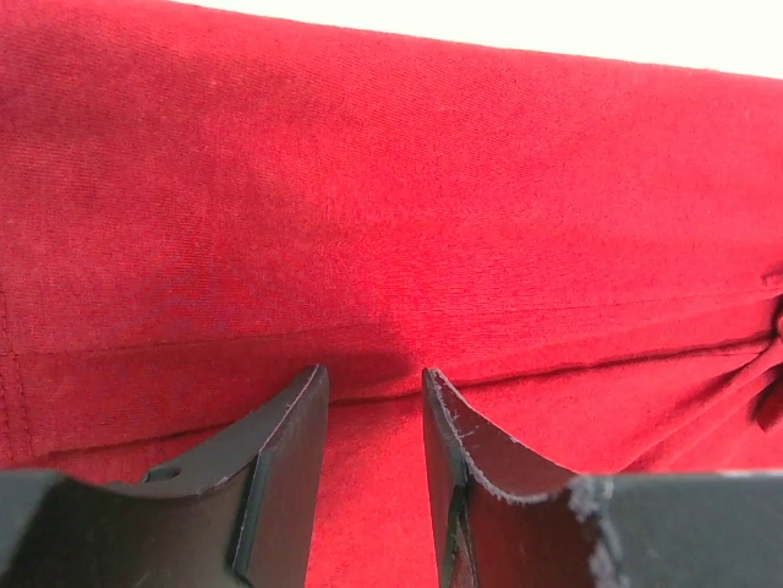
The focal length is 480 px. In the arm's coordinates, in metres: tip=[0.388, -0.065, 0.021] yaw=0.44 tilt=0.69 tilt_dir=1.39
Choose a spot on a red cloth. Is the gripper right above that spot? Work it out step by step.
Red cloth: at (246, 199)
Where the gripper would land: (362, 365)
Gap right in the image ≈ -0.032 m
Gap up in the image ≈ 0.055 m
Image right, in the arm's axes = (cos(yaw), sin(yaw)) = (cos(0.44), sin(0.44)) = (0.905, 0.426)
Image up, in the arm's axes = (-sin(yaw), cos(yaw)) = (-0.426, 0.905)
Move = gap right × image right + gap up × image up = -0.032 × (0.905, 0.426) + 0.055 × (-0.426, 0.905) = (-0.052, 0.036) m
New position = tip + move = (0.388, -0.065) + (-0.052, 0.036) = (0.336, -0.029) m
Distance to move = √((-0.052)² + 0.036²) = 0.063 m
Lined up (within 0.02 m)? 0.063 ≥ 0.02, so no
